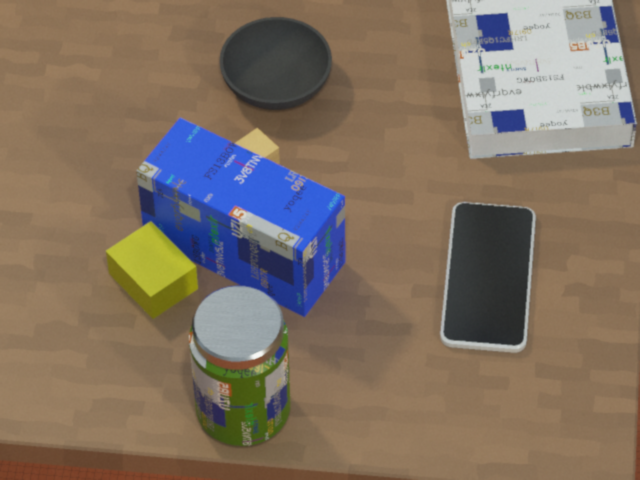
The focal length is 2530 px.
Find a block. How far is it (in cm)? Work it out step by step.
Pixel: (152, 270)
Endpoints: (123, 240), (180, 299)
Size in the image = sqrt((180 - 123)^2 + (299 - 240)^2) = 82 px
Physical size ≈ 6.7 cm
Distance = focal length * physical size / size in the image = 2530 * 6.7 / 82 = 206.7 cm
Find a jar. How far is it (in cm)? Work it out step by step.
Pixel: (240, 365)
Endpoints: (192, 368), (288, 362)
Size in the image = sqrt((288 - 192)^2 + (368 - 362)^2) = 96 px
Physical size ≈ 7.3 cm
Distance = focal length * physical size / size in the image = 2530 * 7.3 / 96 = 192.4 cm
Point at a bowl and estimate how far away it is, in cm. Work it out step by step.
Pixel: (275, 62)
Endpoints: (220, 63), (331, 63)
Size in the image = 331 - 220 = 111 px
Physical size ≈ 9.5 cm
Distance = focal length * physical size / size in the image = 2530 * 9.5 / 111 = 216.5 cm
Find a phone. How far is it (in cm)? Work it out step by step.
Pixel: (488, 277)
Endpoints: (446, 273), (530, 280)
Size in the image = sqrt((530 - 446)^2 + (280 - 273)^2) = 84 px
Physical size ≈ 6.8 cm
Distance = focal length * physical size / size in the image = 2530 * 6.8 / 84 = 204.8 cm
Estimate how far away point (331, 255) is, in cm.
202.2
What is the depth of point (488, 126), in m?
2.103
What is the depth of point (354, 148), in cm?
213.1
